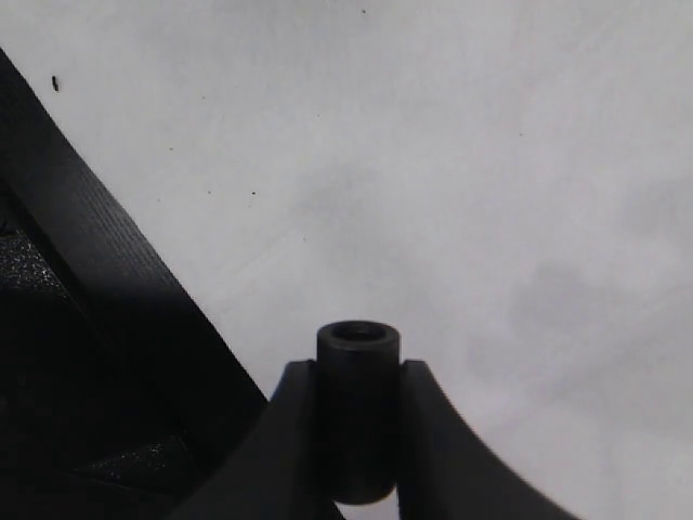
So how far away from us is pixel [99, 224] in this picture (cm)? 28
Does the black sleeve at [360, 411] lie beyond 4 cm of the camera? yes
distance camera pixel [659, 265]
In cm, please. 26
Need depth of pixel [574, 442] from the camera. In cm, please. 27
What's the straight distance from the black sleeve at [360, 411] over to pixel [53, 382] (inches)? 10
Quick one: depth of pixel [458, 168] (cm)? 27
